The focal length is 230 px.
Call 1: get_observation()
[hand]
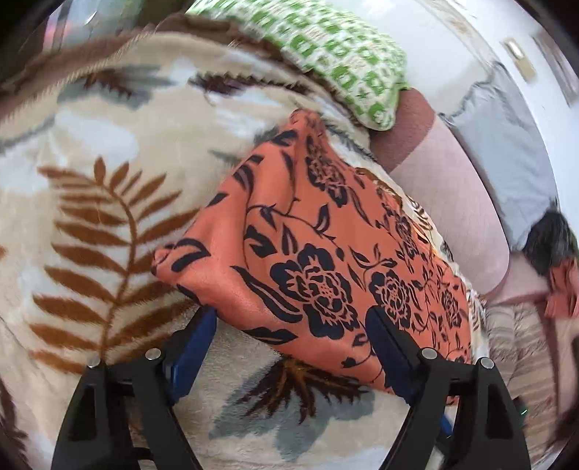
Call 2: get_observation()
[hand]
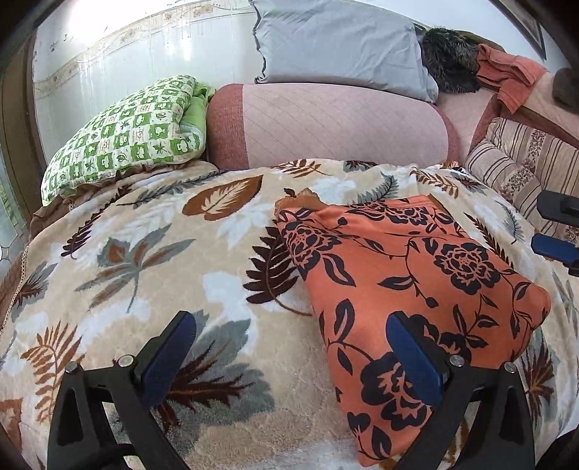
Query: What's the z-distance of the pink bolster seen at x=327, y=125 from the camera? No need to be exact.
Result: Roughly 50 centimetres.
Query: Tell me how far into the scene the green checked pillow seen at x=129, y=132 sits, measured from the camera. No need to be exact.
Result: Roughly 35 centimetres.
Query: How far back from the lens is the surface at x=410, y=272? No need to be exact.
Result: Roughly 16 centimetres.
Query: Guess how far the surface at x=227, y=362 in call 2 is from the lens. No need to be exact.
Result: Roughly 16 centimetres.
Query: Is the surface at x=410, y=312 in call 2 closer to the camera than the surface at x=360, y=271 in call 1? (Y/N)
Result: Y.
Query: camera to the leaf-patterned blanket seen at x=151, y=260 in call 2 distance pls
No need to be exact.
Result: Roughly 25 centimetres.
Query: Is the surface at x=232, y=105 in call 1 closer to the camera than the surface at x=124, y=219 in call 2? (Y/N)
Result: Y.
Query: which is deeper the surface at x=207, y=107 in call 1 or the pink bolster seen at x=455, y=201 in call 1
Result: The pink bolster seen at x=455, y=201 in call 1.
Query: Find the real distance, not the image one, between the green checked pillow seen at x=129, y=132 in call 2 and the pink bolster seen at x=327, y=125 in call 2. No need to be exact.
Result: Roughly 46 centimetres.
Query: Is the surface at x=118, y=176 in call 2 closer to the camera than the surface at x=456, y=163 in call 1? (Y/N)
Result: Y.
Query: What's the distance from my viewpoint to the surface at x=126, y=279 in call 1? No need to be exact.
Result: Roughly 10 centimetres.
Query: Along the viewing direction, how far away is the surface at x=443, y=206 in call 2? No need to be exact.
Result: Roughly 36 centimetres.
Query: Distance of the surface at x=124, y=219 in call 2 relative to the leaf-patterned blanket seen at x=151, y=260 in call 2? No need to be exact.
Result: Roughly 14 centimetres.
